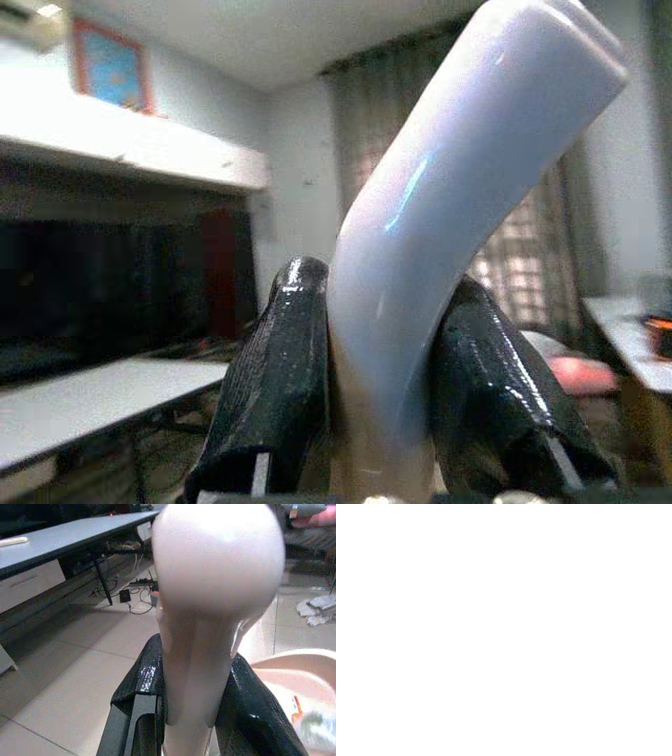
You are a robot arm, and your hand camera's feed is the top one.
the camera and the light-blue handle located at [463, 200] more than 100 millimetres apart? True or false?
False
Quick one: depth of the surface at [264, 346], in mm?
About 61 millimetres
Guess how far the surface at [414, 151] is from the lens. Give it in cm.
About 6.5 centimetres
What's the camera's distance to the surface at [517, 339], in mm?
About 64 millimetres
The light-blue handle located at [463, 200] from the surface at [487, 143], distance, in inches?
About 0.3 inches
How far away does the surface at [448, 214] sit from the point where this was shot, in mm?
About 63 millimetres
